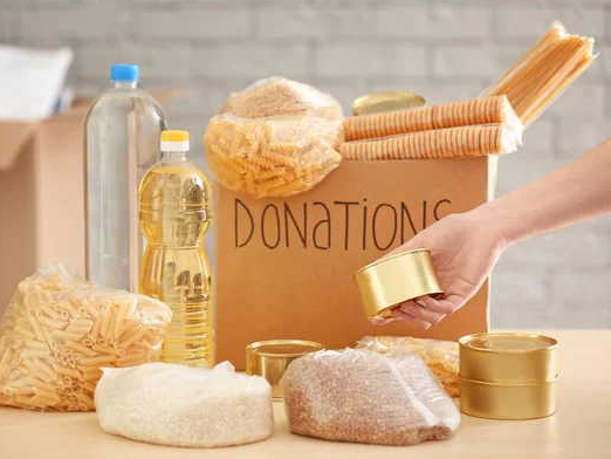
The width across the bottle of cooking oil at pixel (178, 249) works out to 0.07 m.
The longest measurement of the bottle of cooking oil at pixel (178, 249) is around 0.28 m.
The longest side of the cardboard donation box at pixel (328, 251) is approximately 0.37 m.
